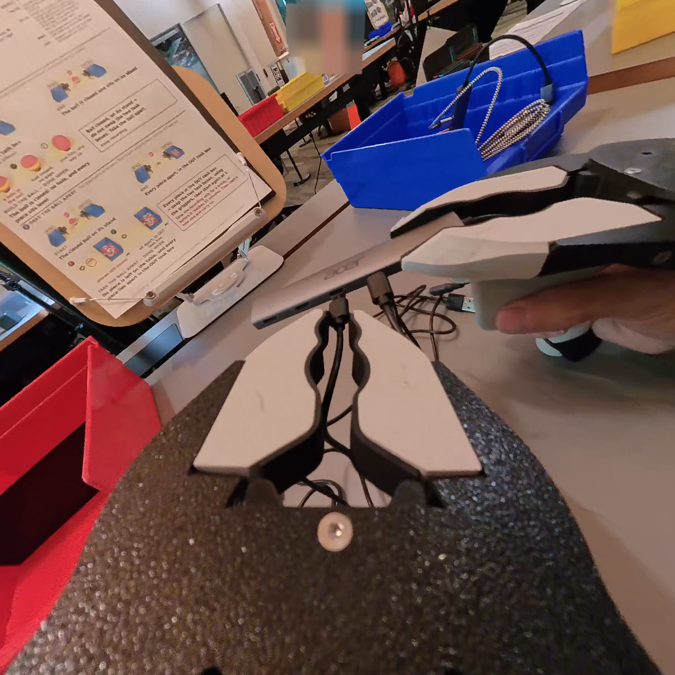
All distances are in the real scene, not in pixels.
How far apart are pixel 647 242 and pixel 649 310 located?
0.164ft

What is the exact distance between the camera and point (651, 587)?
12.5cm

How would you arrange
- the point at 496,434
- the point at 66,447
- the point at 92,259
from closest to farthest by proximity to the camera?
the point at 496,434
the point at 66,447
the point at 92,259

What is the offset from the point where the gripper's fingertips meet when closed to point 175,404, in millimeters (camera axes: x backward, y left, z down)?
(-235, 216, 101)

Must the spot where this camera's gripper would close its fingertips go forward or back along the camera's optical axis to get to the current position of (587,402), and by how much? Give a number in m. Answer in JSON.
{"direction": "forward", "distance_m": 0.037}

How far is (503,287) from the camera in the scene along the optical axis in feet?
0.44

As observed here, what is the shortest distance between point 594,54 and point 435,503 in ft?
2.52

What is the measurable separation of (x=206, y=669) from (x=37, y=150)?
0.55 m

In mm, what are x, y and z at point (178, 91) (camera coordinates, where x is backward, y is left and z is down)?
(-397, 222, -344)

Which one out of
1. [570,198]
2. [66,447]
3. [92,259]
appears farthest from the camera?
[92,259]

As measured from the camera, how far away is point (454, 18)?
96.20 inches

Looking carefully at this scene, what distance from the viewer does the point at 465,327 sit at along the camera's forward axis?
257 mm

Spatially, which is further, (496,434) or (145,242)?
(145,242)

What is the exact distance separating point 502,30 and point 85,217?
15.993 ft

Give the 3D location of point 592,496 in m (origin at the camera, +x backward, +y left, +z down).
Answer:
(-0.152, -0.137, 0.085)

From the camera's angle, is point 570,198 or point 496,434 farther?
point 570,198

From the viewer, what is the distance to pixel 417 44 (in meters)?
2.91

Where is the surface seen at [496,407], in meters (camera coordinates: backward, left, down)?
(-0.202, -0.113, 0.050)

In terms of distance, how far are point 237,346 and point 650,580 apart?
16.12 inches

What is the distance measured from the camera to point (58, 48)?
14.14 inches

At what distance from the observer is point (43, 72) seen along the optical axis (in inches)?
13.94

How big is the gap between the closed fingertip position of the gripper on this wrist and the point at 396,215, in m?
0.37

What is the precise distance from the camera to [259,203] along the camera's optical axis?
418mm

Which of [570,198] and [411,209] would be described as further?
[411,209]

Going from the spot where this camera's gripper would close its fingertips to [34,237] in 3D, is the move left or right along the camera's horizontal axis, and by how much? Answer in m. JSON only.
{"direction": "left", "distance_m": 0.371}

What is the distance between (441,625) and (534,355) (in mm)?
221

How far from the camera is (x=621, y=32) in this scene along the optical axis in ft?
1.40
